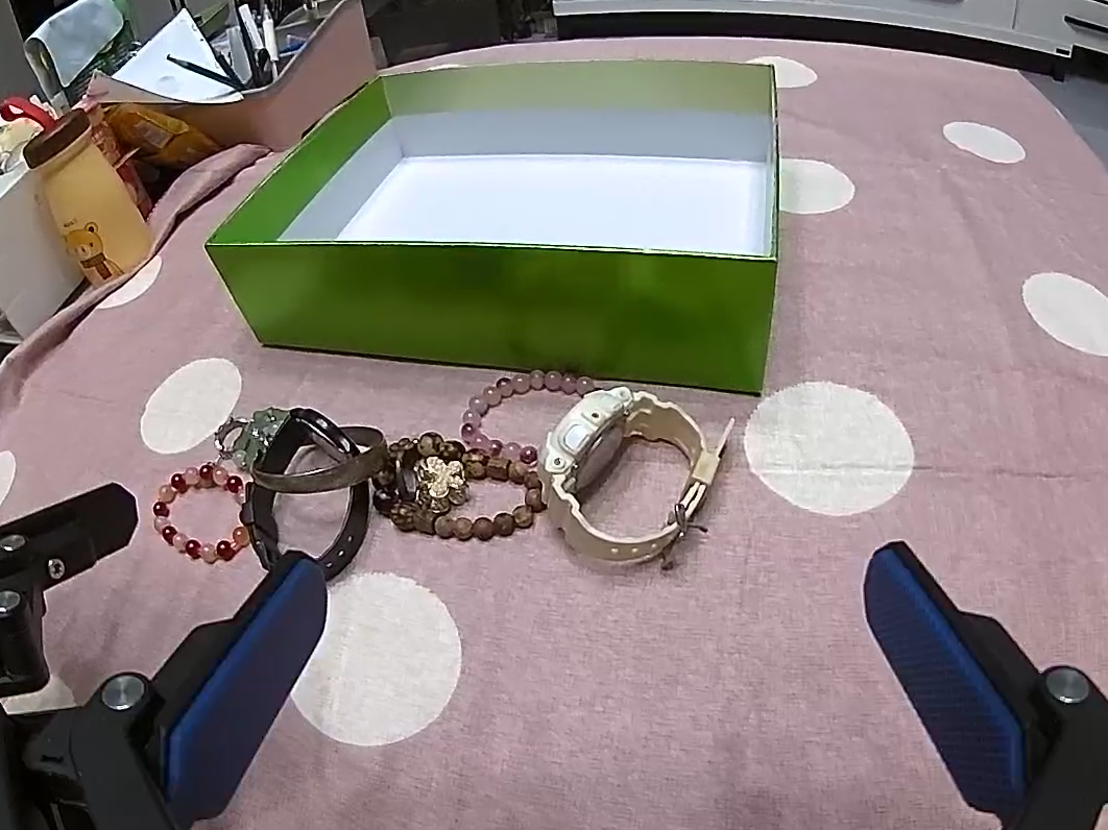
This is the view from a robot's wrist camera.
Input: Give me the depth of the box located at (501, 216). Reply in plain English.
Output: The camera is 15.2 in from the box located at (501, 216).
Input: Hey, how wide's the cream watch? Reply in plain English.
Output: I'd put it at 2.4 in.
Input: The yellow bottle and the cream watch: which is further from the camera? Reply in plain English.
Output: The yellow bottle lies farther out.
